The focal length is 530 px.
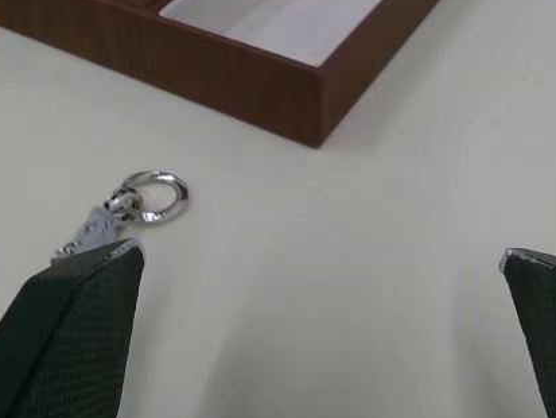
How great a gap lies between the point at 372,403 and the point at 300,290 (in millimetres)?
32

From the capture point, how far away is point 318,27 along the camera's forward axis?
20.7 centimetres

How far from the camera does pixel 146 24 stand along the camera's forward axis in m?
0.168

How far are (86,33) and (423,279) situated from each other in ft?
0.468

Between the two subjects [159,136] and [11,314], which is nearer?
[11,314]

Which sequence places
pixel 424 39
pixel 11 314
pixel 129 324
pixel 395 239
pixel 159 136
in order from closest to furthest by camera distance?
pixel 11 314 < pixel 129 324 < pixel 395 239 < pixel 159 136 < pixel 424 39

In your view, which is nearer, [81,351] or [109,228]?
[81,351]

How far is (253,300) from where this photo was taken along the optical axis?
12.8cm

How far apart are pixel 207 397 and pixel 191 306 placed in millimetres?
23

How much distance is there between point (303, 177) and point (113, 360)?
84mm

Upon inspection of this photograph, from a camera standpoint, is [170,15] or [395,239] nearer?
[395,239]

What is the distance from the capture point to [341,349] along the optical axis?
0.118 m

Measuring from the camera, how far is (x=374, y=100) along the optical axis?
0.177 m

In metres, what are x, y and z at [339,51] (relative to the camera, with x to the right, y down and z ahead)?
(0.018, -0.044, 0.149)

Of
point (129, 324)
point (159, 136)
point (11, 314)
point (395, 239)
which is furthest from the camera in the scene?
point (159, 136)

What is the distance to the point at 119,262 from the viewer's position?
0.091 m

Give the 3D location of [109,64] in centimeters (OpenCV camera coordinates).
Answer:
(-6.1, -5.2, 19.2)

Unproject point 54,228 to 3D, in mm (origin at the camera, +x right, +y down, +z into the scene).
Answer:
(-61, 5, 145)

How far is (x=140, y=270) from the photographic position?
4.06 inches

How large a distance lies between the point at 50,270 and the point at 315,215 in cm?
8.0

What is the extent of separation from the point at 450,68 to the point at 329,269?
0.099 m

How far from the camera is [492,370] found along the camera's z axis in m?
0.113

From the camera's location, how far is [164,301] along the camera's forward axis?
128 millimetres
